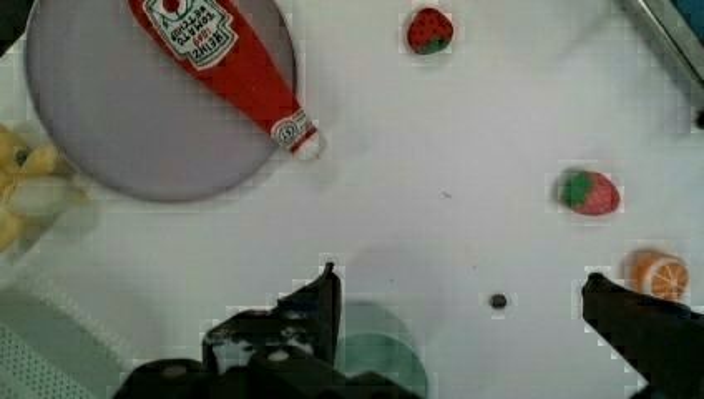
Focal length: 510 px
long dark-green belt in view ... False.
orange slice position in the image ... 661,275
